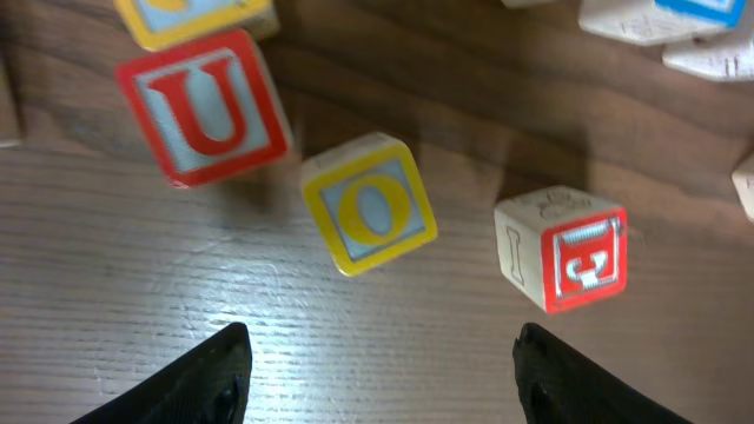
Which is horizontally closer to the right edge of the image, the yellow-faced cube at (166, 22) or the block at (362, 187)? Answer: The block
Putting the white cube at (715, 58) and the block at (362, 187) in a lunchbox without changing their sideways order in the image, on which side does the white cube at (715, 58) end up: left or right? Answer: Right
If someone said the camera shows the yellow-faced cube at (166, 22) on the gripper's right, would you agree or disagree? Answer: Disagree
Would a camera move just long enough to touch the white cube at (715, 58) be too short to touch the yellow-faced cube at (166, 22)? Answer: No
